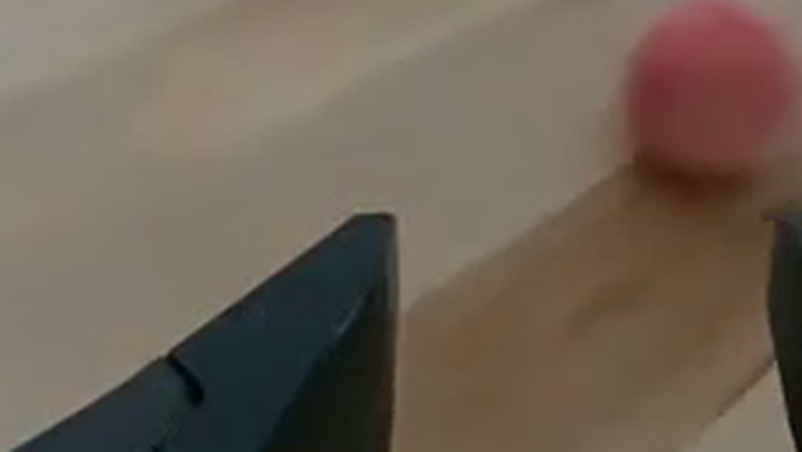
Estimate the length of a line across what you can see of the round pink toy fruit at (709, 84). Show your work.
Actual size: about 3.0 cm
Edge pixels: (628, 84), (796, 84)
Size in pixels = 796 - 628 = 168 px
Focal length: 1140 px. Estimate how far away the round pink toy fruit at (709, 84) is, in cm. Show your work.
Depth = focal length * actual size / size in pixels = 1140 * 3.0 / 168 = 20.4 cm
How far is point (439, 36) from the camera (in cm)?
22.6
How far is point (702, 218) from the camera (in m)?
0.20
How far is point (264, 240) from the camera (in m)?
0.18
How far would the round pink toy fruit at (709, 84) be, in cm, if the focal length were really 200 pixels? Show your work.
Depth = focal length * actual size / size in pixels = 200 * 3.0 / 168 = 3.6 cm
